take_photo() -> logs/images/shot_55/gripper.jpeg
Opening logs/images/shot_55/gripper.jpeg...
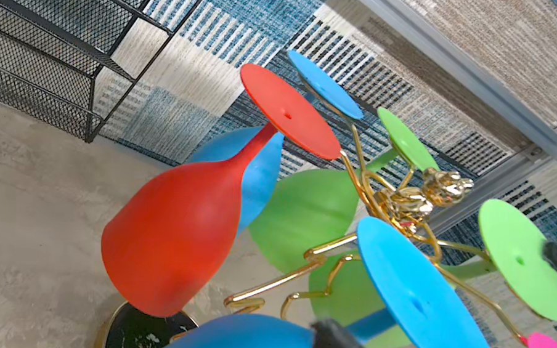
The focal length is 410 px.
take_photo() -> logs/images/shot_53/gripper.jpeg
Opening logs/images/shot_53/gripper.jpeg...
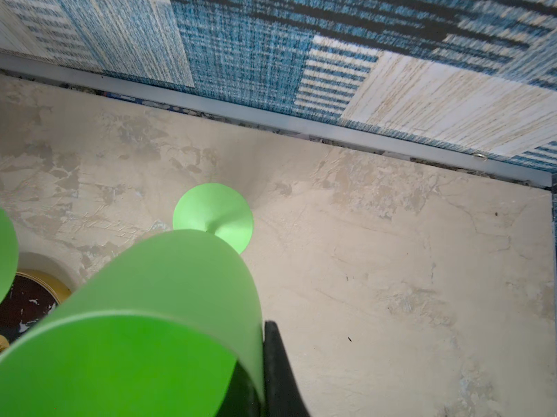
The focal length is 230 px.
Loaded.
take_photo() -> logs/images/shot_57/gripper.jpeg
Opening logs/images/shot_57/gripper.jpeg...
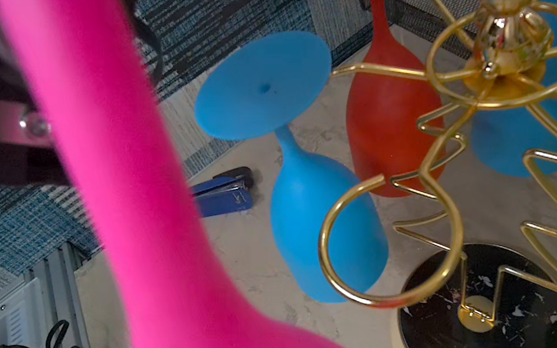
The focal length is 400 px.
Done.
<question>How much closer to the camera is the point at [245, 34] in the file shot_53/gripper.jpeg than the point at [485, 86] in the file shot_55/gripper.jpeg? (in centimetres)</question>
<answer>50.3</answer>
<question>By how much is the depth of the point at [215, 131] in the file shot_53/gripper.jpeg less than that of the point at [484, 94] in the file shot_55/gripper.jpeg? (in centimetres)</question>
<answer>44.3</answer>
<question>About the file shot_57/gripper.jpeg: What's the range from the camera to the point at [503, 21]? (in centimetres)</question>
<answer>16.9</answer>
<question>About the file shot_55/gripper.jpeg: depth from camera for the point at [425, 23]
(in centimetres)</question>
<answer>61.2</answer>
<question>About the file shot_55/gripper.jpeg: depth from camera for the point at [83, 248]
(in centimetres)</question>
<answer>46.0</answer>
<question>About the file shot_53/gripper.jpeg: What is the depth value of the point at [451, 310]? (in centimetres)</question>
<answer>31.3</answer>
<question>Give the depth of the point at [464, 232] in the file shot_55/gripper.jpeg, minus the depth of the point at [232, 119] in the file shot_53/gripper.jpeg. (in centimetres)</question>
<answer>71.2</answer>
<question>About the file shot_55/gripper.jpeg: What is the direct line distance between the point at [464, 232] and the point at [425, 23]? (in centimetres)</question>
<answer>54.0</answer>
